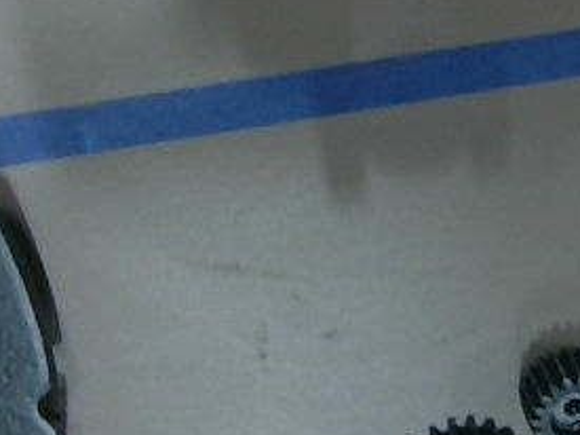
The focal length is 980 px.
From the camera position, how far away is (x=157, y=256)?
20.0 cm

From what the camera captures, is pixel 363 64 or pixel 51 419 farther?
pixel 51 419

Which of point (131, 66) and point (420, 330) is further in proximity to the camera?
point (420, 330)

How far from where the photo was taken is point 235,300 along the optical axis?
20.5 centimetres

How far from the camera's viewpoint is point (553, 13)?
0.594 feet

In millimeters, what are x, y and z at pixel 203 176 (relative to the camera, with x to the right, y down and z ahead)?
(-17, -8, 193)

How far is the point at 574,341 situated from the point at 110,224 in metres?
0.103

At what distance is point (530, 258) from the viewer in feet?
0.669

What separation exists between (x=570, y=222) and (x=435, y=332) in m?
0.037

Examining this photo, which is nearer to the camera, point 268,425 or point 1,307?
point 1,307

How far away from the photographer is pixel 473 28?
18.2 centimetres

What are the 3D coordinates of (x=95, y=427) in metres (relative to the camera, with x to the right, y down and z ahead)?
(-0.041, 0.045, 0.217)

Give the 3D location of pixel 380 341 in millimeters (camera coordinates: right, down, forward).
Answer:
(20, 26, 211)

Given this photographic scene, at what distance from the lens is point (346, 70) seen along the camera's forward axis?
7.27 inches

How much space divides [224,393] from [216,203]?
0.045 metres

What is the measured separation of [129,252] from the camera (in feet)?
0.654

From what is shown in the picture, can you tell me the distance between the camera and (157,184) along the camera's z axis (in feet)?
0.634

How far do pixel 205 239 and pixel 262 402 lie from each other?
4.1 cm

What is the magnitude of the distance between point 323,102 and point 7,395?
8.4cm

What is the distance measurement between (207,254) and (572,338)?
3.23 inches

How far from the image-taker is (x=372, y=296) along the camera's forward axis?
0.206 metres
